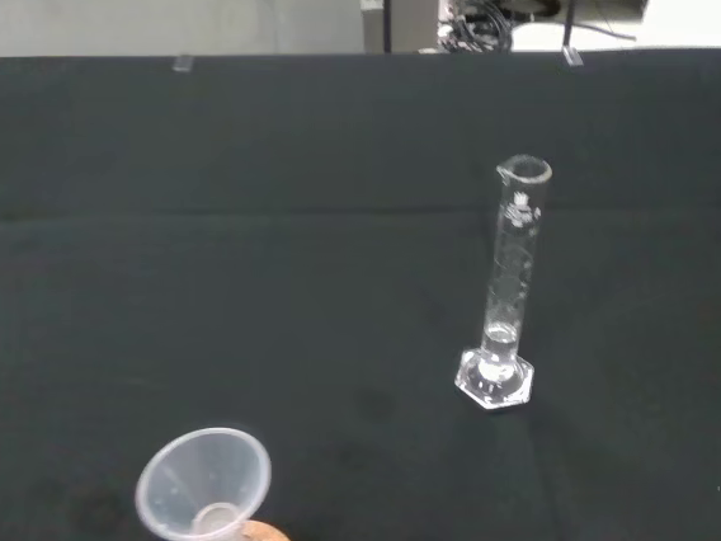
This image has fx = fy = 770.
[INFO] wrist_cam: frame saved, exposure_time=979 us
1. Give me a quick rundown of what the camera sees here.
A clear graduated cylinder with a hexagonal base stands upright on a black cloth, on the right side of the view. A translucent funnel-like piece sits near the bottom edge, with something orange-brown partly visible beside it. Past the cloth there's a pale surface and some bundled cables.
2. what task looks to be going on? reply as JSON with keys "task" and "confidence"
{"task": "handling lab ware, possibly measuring or pouring liquid", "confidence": "low"}
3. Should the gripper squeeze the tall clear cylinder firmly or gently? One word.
Gently
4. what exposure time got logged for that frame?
979 us
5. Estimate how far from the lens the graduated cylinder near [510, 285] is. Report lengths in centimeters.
51.4
